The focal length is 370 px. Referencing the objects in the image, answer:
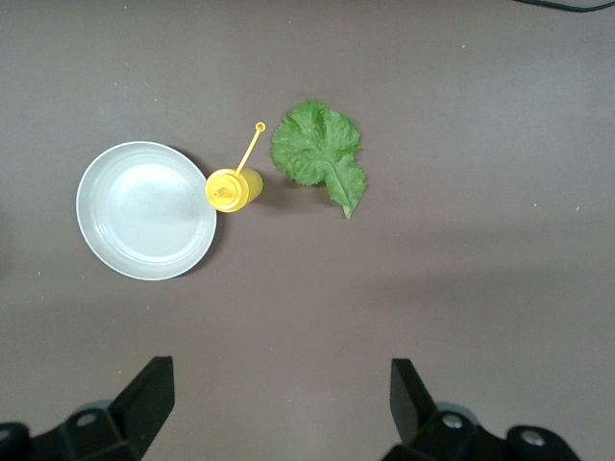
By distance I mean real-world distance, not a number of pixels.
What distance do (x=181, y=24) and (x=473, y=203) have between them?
48.3 centimetres

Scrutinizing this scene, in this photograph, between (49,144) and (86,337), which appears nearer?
(49,144)

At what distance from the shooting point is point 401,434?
5.21 inches

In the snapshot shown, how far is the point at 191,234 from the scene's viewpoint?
0.546m

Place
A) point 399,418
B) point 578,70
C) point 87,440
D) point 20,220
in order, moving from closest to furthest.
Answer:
point 87,440
point 399,418
point 578,70
point 20,220

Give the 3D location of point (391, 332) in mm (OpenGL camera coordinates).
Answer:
(128, -158, -583)

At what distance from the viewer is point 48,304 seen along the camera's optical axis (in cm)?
57.6

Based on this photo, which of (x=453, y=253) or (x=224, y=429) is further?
(x=224, y=429)

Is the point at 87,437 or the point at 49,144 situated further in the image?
the point at 49,144

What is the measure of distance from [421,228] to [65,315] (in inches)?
22.33

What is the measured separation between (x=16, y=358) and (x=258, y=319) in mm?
397

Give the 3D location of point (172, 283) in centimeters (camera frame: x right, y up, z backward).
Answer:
(-21.1, -7.9, -56.9)

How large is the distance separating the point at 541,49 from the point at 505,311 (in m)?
0.383

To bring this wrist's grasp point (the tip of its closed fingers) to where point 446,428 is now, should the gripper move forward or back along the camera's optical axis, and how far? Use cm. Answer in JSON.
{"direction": "back", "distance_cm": 6.3}

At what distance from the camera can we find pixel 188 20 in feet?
1.646

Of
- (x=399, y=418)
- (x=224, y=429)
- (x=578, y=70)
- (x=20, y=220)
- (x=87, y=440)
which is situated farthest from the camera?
(x=224, y=429)

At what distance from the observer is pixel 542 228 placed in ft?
1.815

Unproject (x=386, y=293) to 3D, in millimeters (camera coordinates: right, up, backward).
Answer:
(118, -94, -571)

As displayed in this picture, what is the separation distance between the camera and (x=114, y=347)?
0.589 meters

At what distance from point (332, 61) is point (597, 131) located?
392mm

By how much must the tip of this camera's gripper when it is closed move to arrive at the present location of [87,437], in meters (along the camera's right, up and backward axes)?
(-0.049, 0.005, 0.065)

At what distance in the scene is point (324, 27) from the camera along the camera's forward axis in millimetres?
504

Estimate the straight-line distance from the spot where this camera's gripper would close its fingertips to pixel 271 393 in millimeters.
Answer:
487

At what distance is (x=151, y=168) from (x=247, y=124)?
0.151 m

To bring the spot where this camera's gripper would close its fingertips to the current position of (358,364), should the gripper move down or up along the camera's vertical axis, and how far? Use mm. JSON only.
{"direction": "down", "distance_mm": 152}

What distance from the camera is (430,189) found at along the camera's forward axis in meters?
0.543

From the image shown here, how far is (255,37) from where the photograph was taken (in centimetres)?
50.6
